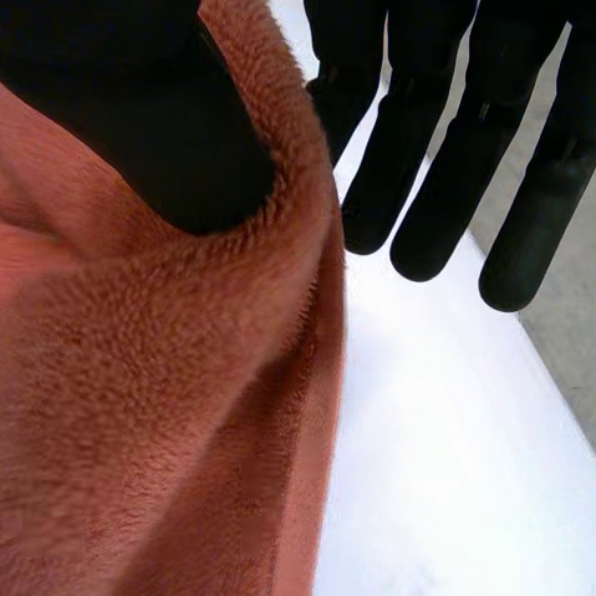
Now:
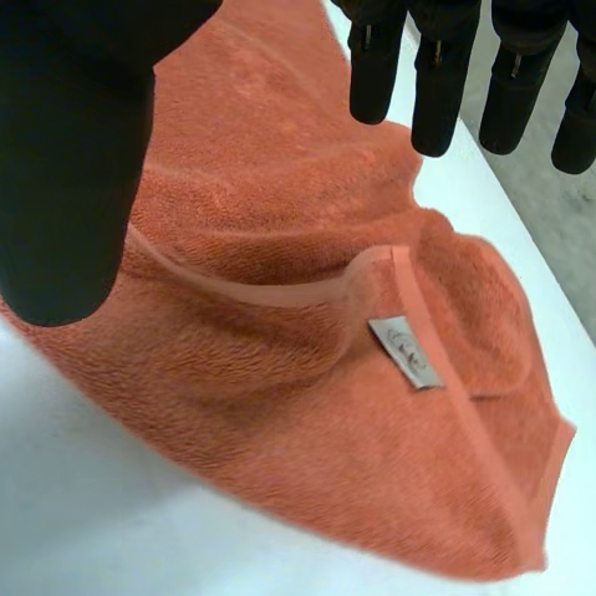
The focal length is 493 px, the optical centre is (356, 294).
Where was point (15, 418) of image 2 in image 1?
out of view
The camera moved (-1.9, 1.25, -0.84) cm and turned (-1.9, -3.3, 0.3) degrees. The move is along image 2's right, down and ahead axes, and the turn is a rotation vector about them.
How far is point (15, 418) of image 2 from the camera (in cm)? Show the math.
In image 1: out of view, so can't triangulate
Depth ≈ 16.5 cm
